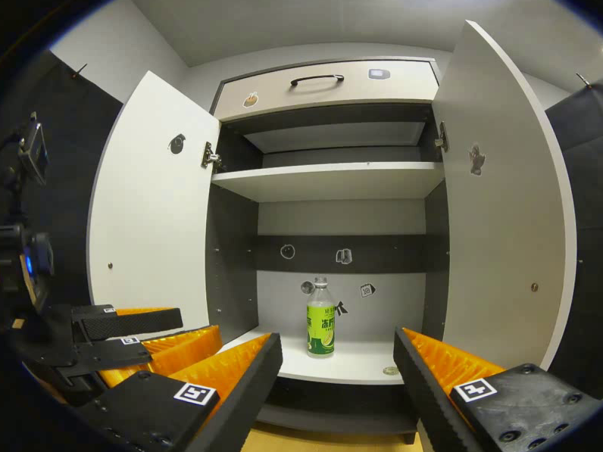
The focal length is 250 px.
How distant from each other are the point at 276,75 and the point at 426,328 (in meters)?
0.79

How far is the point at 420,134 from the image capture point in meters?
0.53

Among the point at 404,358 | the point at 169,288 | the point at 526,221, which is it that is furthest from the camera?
the point at 169,288

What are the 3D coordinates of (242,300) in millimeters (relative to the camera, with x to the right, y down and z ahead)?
(-162, 223, 603)

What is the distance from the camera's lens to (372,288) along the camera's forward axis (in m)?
0.59

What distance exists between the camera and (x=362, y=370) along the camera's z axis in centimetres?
40.4

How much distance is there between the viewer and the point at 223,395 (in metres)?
0.07

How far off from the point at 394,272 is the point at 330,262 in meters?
0.17

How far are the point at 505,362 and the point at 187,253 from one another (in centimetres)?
50.5

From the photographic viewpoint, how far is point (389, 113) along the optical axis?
17.28 inches

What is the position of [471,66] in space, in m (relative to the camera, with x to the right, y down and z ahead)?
(0.199, -0.228, 0.178)

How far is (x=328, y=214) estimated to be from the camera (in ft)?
2.11

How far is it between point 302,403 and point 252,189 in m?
0.68

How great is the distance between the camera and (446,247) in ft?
1.28

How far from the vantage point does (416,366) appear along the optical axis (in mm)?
88

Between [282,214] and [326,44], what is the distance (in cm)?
181.4

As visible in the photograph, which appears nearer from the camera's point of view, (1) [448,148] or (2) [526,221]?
(2) [526,221]

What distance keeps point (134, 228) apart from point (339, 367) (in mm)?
479

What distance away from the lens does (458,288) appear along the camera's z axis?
29.3cm

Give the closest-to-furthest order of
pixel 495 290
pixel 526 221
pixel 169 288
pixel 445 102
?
pixel 526 221 → pixel 495 290 → pixel 445 102 → pixel 169 288

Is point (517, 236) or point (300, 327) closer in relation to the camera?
point (517, 236)

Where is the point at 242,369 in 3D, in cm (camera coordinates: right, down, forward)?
(-3.2, 8.0, 9.9)

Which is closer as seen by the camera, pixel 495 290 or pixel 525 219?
pixel 525 219
